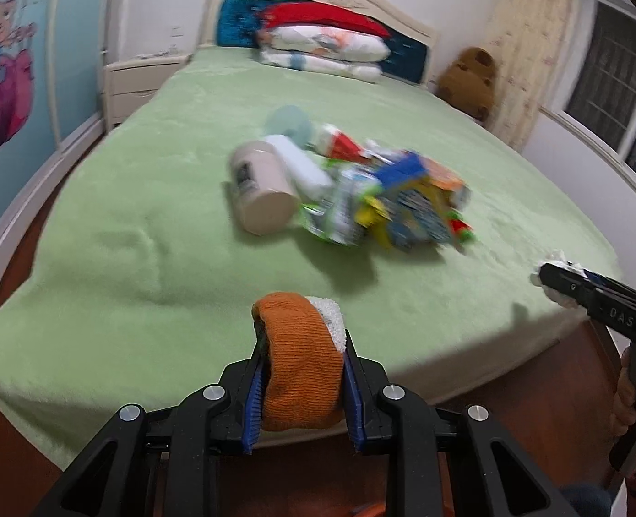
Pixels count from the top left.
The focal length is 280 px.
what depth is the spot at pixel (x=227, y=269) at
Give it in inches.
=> Roughly 8.2 inches from the viewpoint.
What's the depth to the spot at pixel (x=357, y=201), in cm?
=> 22.2 centimetres, roughly.
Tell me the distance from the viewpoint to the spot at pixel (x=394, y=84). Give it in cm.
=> Depth: 159.5 centimetres.
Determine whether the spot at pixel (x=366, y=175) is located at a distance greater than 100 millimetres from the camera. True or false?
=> True.
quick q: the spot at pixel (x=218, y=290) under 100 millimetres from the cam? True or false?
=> False.
